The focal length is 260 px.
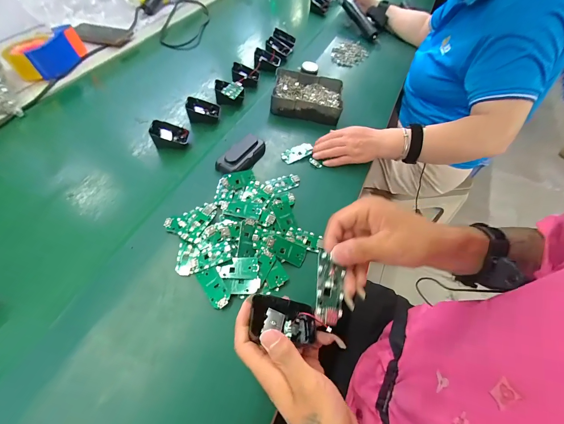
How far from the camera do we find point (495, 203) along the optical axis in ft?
4.968

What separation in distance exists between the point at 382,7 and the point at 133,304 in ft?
3.618

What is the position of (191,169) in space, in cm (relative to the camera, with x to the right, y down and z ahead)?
(-18.6, -8.7, 53.8)

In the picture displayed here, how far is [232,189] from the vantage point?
1.519 ft

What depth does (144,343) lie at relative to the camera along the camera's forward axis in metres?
0.337

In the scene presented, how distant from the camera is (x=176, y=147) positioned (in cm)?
50.9

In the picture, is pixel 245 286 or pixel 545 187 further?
pixel 545 187

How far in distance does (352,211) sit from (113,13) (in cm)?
105.1

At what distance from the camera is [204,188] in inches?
22.03

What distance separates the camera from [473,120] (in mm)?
486

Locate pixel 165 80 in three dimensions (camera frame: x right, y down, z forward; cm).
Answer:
(-36.7, -41.4, 82.0)

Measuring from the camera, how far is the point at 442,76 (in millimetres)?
622

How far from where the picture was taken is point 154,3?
837mm

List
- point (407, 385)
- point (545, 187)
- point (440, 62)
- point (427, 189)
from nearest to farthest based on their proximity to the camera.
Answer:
point (407, 385) → point (440, 62) → point (427, 189) → point (545, 187)

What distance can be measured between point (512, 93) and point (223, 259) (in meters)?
0.583

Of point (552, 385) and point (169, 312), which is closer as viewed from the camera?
point (552, 385)

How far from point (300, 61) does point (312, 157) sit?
72.1 centimetres

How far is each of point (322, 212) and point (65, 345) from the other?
0.481m

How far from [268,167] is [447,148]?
0.345 meters

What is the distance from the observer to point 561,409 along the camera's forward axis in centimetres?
16.9

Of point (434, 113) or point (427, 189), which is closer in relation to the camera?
point (434, 113)

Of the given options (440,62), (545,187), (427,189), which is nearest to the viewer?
(440,62)

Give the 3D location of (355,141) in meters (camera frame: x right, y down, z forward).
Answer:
(0.144, -0.138, 0.516)
